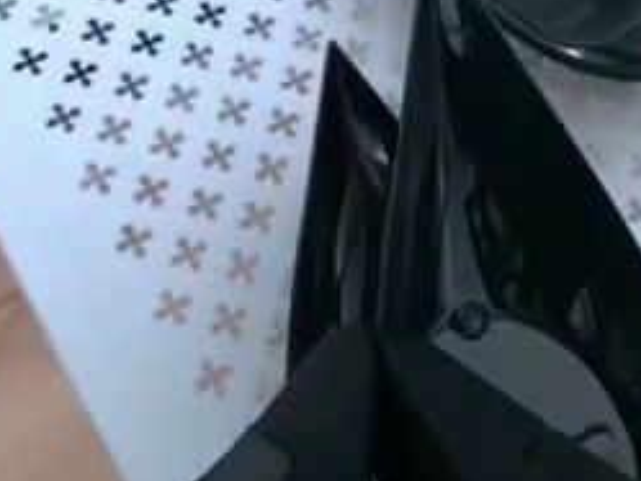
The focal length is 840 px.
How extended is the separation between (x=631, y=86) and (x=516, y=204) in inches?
2.79

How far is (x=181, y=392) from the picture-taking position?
153mm

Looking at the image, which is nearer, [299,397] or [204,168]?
[299,397]

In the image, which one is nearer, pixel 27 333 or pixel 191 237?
pixel 191 237

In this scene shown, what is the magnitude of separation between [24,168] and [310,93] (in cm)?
6.1

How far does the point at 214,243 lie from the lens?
0.538ft

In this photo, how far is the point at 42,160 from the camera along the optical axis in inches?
6.57

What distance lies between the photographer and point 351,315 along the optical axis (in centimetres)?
13.3

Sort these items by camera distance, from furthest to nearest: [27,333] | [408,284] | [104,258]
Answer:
[27,333], [104,258], [408,284]

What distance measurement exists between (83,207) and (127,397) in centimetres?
3.9

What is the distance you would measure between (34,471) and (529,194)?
0.209 m

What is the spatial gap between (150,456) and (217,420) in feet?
0.044

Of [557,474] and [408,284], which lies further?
[408,284]

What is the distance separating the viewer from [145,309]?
15.8 centimetres

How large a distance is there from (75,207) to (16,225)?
0.039 feet

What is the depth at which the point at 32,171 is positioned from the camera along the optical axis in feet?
0.543

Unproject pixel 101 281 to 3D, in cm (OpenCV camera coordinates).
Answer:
(-4.2, 0.8, 15.9)

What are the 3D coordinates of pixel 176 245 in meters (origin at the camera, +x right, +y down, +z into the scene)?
(-0.028, 0.001, 0.163)

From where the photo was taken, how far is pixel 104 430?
0.490 feet

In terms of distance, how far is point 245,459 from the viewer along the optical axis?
7.0 cm

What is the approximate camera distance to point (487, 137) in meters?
0.137

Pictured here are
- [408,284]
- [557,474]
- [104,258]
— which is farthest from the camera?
[104,258]

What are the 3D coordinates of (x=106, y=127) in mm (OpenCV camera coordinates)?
(-44, -23, 171)
